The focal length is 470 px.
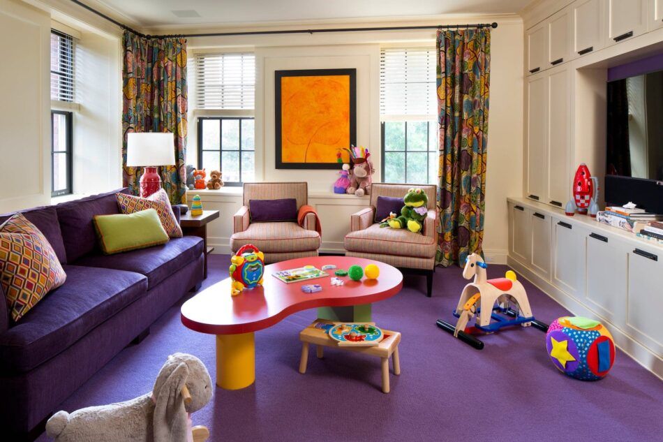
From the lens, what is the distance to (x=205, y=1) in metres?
4.42

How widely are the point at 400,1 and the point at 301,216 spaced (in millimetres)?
2230

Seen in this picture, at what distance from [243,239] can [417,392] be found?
89.1 inches

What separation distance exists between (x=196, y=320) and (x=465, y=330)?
1768mm

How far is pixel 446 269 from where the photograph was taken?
4840 millimetres

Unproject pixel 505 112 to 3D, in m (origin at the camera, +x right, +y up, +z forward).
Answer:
(1.81, 1.12, 4.93)

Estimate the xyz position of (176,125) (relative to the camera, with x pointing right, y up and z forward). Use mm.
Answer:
(-1713, 1055, 5238)

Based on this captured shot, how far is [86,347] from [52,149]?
10.5 feet

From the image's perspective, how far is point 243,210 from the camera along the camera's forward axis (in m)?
4.60

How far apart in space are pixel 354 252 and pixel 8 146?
2.85 metres

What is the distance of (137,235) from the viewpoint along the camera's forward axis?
3.35 metres

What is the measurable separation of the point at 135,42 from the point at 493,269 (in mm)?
4454

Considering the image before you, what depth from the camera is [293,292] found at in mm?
2629

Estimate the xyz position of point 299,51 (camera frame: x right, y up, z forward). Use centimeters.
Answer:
(-35, 188, 525)

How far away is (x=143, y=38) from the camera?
17.0 ft

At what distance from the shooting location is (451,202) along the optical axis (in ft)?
16.1

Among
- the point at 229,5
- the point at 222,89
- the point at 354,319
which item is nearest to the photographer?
the point at 354,319

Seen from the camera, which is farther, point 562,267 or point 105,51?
point 105,51

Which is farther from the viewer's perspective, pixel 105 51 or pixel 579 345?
pixel 105 51

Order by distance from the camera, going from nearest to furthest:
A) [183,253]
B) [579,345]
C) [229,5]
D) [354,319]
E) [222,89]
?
[579,345] → [354,319] → [183,253] → [229,5] → [222,89]

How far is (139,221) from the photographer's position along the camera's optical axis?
341cm

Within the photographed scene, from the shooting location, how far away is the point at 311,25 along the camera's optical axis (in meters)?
5.13

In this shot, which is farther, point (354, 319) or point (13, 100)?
point (13, 100)
